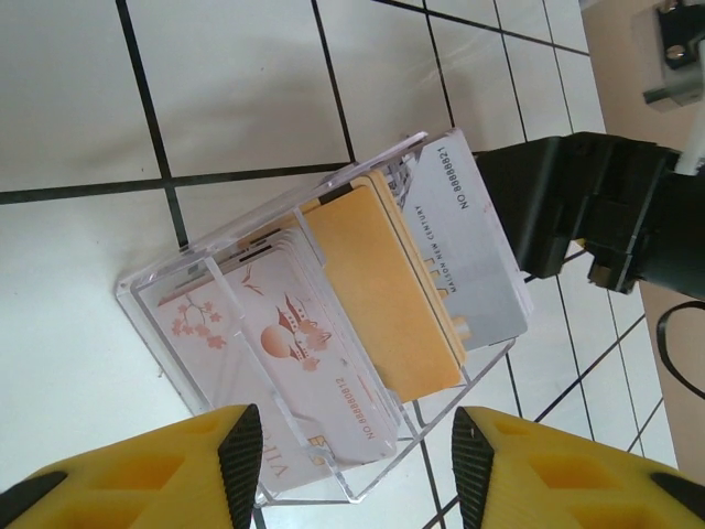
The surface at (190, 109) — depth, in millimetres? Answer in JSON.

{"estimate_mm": 178}

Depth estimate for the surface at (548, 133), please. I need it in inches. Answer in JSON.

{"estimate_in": 15.4}

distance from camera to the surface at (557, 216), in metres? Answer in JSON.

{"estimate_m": 0.184}

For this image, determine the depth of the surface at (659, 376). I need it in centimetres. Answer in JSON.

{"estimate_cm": 52.1}

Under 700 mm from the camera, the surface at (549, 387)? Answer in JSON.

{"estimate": true}

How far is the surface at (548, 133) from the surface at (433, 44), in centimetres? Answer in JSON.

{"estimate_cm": 15.8}

